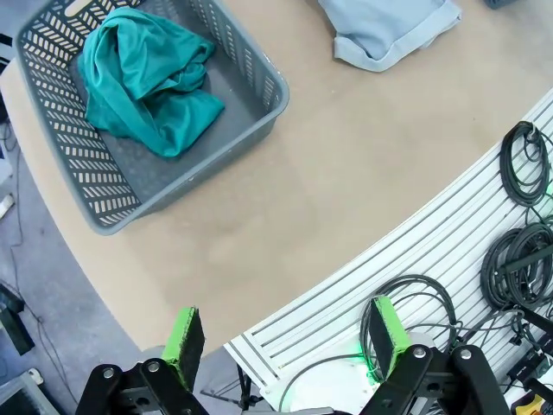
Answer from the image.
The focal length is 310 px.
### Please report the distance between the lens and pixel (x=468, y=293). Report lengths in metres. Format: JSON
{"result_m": 0.549}

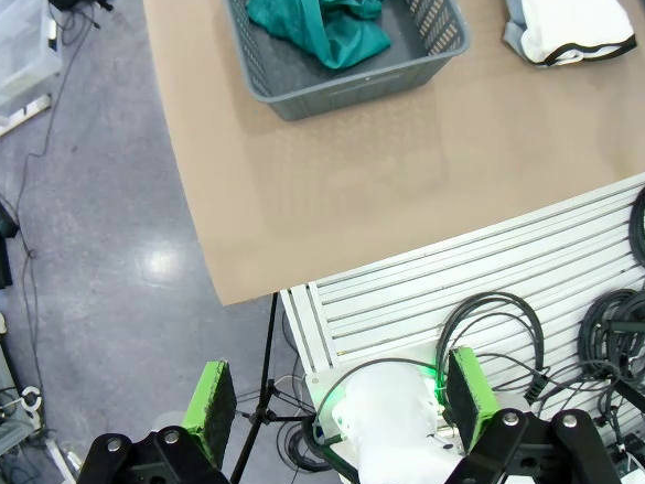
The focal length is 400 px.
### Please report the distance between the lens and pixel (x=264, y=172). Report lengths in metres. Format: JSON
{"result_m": 0.479}

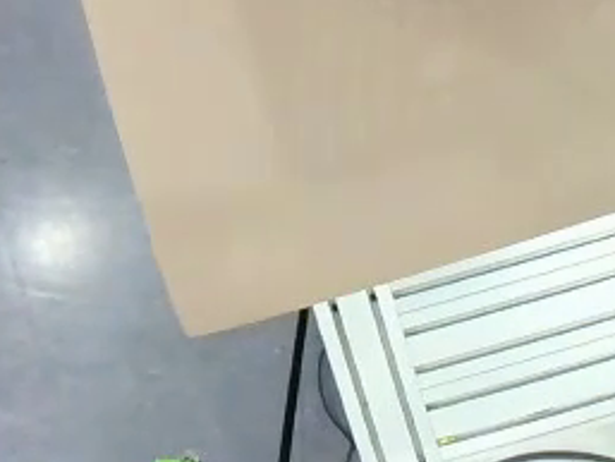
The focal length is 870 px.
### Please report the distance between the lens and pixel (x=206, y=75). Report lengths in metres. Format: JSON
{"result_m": 0.488}

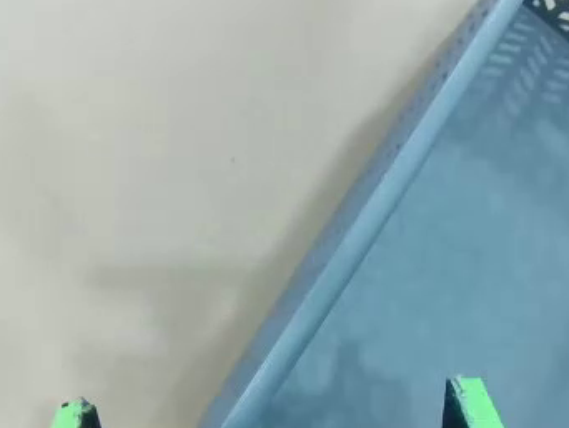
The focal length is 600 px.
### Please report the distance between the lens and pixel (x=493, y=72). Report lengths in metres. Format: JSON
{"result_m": 0.285}

